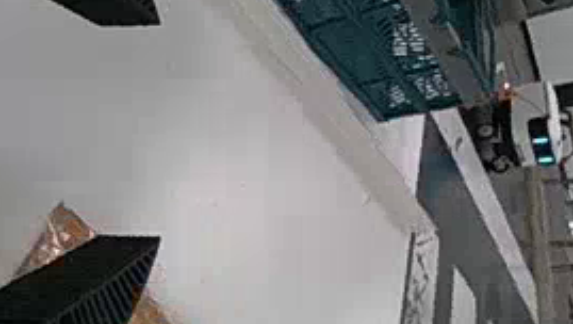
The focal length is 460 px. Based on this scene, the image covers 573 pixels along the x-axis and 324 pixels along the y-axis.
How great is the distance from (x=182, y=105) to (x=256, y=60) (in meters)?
0.111

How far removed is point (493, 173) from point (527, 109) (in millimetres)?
905

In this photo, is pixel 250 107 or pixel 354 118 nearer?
pixel 250 107

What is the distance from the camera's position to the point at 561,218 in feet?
24.606

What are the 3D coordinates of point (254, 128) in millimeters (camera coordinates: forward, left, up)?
(427, 29, 31)

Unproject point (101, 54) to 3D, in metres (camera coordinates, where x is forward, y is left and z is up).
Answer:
(0.309, 0.122, 0.071)

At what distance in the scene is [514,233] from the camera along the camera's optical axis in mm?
5389

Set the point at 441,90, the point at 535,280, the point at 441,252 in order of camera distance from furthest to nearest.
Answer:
the point at 535,280, the point at 441,252, the point at 441,90

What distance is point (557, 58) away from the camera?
9369mm

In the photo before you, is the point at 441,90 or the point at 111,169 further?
the point at 441,90

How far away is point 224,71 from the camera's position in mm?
405

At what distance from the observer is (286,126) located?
1.535ft

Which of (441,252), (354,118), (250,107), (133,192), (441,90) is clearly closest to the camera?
(133,192)

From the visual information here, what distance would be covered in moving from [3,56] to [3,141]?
0.157 feet

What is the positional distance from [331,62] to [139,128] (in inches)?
11.41

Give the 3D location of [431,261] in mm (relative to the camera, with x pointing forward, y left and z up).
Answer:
(2887, -909, -617)

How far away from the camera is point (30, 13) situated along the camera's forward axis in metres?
0.276

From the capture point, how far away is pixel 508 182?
215.17 inches

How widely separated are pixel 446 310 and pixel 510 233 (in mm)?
2582

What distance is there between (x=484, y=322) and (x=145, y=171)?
399.4 centimetres

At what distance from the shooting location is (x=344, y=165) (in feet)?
1.818

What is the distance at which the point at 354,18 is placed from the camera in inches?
18.52

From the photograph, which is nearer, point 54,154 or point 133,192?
point 54,154
